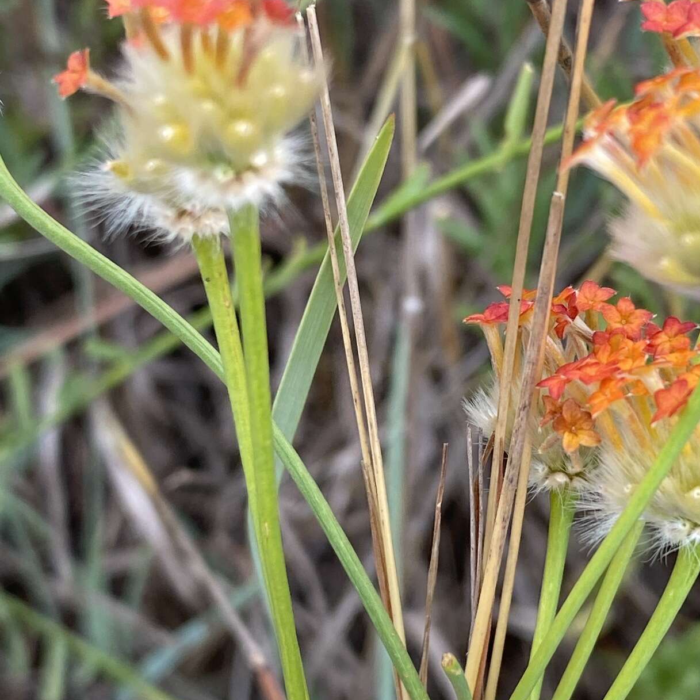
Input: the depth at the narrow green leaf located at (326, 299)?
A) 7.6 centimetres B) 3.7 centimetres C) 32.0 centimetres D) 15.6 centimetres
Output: D
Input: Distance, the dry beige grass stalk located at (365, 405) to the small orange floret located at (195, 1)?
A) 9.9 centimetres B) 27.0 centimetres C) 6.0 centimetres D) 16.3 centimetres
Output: C
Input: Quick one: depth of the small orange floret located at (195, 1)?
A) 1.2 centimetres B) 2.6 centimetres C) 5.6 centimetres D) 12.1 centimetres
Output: D
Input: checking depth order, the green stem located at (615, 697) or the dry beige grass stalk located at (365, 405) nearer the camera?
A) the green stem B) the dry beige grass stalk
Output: A
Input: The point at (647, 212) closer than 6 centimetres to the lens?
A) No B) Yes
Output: A
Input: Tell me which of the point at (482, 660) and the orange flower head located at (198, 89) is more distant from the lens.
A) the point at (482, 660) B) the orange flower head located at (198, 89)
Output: A
